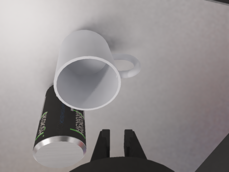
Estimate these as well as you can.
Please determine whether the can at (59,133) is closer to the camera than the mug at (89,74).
Yes.

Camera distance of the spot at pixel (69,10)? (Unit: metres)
It's 0.23 m away.

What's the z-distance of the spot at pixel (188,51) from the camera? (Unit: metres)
Its depth is about 0.30 m.

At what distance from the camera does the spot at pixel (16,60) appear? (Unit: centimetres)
25 cm.

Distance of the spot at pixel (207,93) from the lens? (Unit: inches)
15 in or so.

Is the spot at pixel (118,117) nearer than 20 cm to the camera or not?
No.

